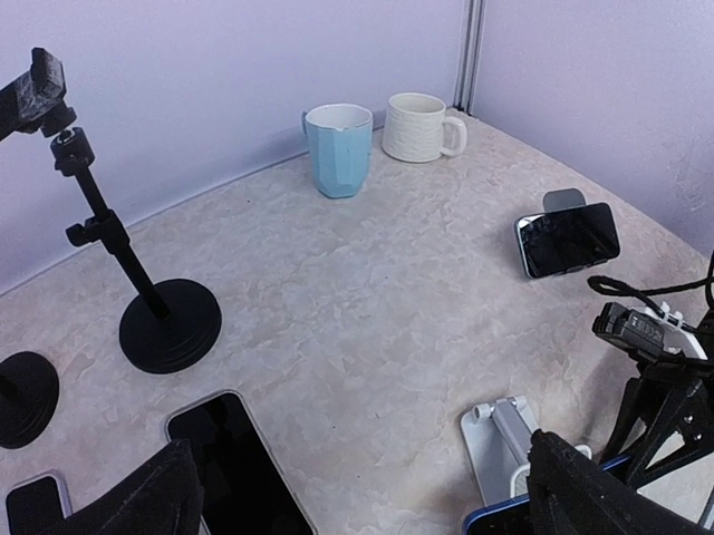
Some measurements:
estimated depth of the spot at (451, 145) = 59.2 centimeters
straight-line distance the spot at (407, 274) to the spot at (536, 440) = 34.0 centimeters
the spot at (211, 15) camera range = 41.8 centimeters
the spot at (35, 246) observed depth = 42.6 centimeters
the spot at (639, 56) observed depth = 46.9 centimeters
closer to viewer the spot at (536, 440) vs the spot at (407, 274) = the spot at (536, 440)
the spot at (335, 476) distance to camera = 27.4 centimeters
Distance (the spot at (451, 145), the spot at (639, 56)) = 37.7 centimeters
